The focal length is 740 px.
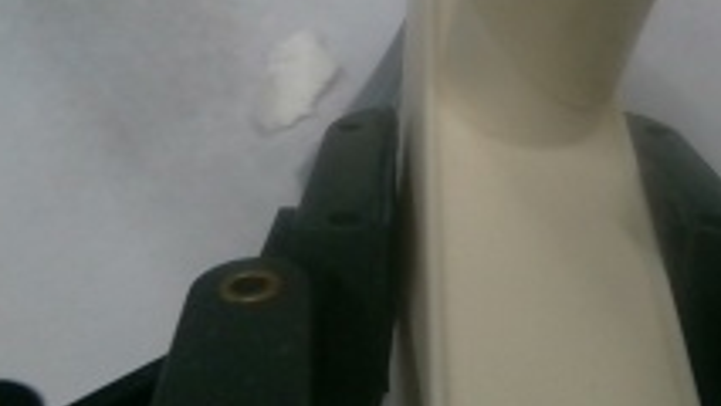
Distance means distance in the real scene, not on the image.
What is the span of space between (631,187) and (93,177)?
0.158 meters

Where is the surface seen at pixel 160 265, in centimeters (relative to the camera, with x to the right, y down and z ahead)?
(-4.9, 1.5, 19.0)

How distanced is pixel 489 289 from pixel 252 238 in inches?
4.66

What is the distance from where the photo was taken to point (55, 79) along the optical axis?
22.1 cm

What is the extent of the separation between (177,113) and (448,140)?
13.3 centimetres

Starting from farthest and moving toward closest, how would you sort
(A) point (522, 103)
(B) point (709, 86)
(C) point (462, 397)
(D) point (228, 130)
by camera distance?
(D) point (228, 130), (B) point (709, 86), (A) point (522, 103), (C) point (462, 397)

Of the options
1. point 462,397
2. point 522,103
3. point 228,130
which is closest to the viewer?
point 462,397

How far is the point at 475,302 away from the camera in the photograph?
74mm

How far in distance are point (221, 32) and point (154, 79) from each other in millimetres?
23

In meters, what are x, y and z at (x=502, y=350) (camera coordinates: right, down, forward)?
(0.014, 0.014, 0.071)

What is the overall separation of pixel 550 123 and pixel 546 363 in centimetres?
3.3

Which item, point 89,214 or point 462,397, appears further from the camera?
point 89,214

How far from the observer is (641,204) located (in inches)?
3.28

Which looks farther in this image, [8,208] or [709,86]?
[8,208]

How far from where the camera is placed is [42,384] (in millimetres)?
183

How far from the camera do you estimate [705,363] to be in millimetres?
76

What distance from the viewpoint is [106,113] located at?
212 millimetres

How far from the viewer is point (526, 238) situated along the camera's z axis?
0.080 metres

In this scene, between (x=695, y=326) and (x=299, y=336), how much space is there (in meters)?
0.042

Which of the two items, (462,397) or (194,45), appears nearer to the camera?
(462,397)

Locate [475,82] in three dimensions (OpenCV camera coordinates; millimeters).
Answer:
(15, -15, 91)

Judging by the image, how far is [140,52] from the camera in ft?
0.719

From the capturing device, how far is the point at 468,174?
8.6cm
